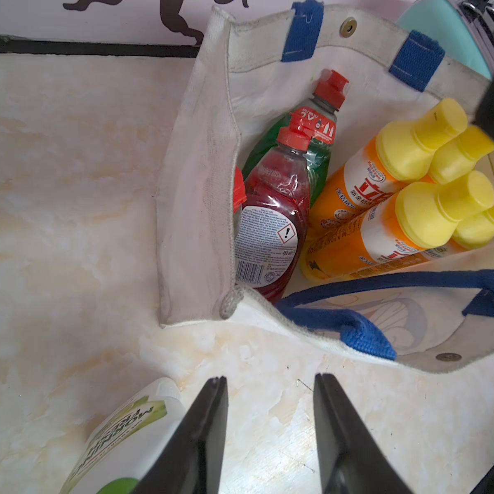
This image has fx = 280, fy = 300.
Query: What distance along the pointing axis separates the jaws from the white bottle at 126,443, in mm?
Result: 35 mm
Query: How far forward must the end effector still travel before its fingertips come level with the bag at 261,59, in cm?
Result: 15.1 cm
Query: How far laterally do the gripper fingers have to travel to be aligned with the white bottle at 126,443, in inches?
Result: 3.4 in to the left
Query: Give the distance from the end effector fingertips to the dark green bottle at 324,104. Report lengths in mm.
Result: 250 mm
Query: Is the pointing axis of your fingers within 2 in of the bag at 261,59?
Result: no
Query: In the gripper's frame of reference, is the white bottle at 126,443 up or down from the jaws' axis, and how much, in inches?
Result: 3.7 in down
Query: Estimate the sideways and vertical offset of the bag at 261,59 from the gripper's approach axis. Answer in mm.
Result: 4 mm to the left, 103 mm up
